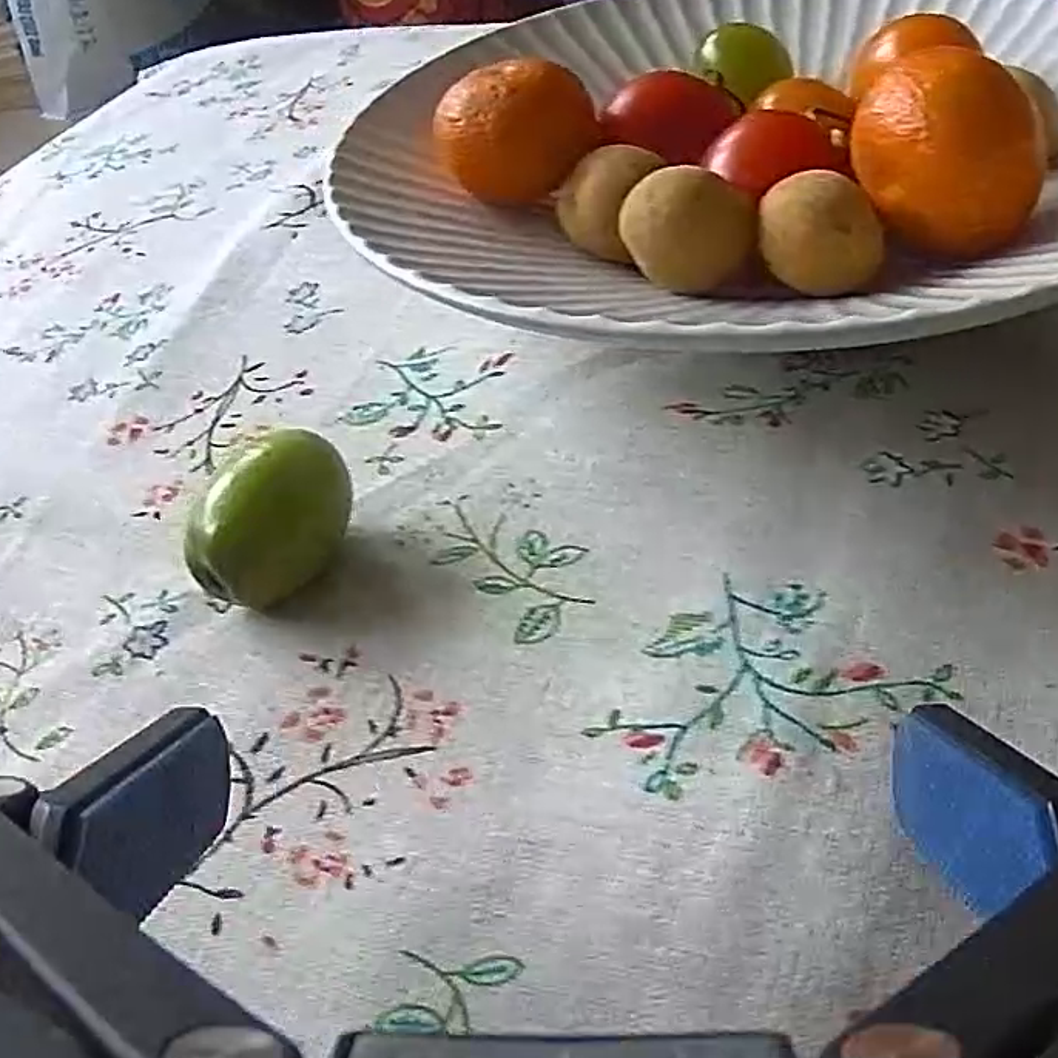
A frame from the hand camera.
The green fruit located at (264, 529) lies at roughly 19.5 centimetres from the camera.
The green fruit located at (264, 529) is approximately 2.6 centimetres in width.
